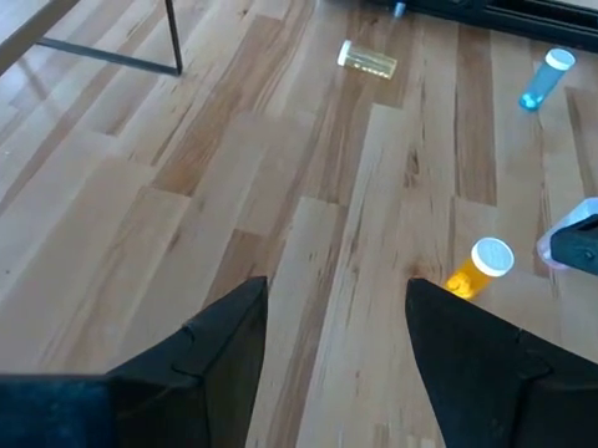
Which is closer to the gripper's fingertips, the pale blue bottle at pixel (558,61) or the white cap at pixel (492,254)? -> white cap
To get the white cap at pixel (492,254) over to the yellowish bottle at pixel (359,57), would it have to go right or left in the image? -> left
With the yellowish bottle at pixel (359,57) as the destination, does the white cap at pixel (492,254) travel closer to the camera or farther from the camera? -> farther
